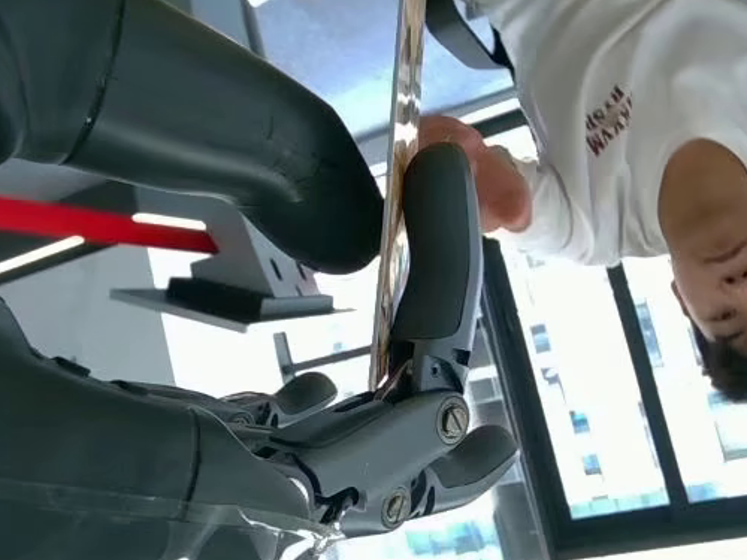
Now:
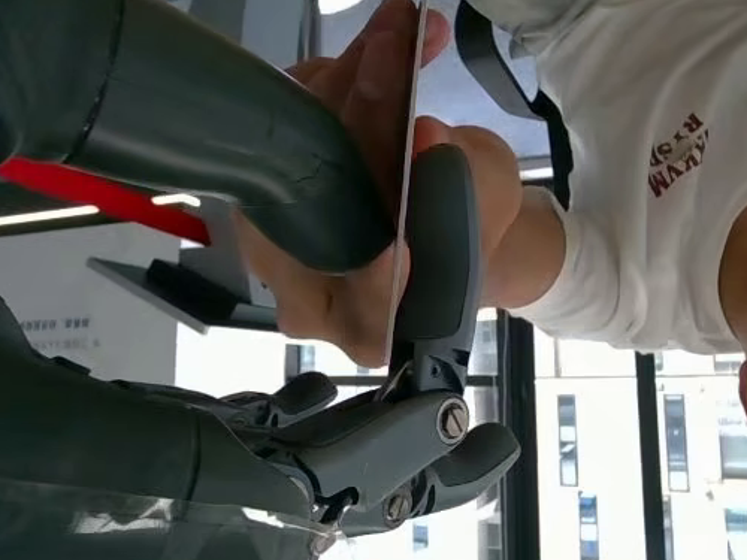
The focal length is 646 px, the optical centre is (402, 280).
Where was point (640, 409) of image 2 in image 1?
[621, 314]
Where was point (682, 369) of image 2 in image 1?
[645, 274]
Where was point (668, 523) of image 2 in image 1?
[661, 417]
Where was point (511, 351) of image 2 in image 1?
[492, 294]
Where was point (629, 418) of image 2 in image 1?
[607, 330]
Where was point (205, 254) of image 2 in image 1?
[216, 262]
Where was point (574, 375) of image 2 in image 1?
[548, 302]
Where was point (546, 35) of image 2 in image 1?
out of view
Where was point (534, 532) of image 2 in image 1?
[542, 455]
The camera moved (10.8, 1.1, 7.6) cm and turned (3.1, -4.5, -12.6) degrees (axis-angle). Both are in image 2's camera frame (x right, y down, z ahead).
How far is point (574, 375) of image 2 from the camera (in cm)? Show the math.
Match in image 1: (548, 302)
Lens distortion: small
With the camera's turn undone = (548, 302) rotated by (-3.1, 4.5, 12.6) degrees = (590, 375)
Parallax in x = 590 - 574 = 16 px
Pixels from centre = 590 - 402 = 188 px
Depth = (focal length × move right - pixels from centre × move ahead) / parallax = (646 × 10.8 - 188 × 7.6) / 16 = (6976.8 - 1428.8) / 16 = 5548 / 16 = 346.8 cm
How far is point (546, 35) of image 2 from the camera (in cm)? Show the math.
Match in image 1: out of view, so can't triangulate
Estimated depth ≈ 86.6 cm
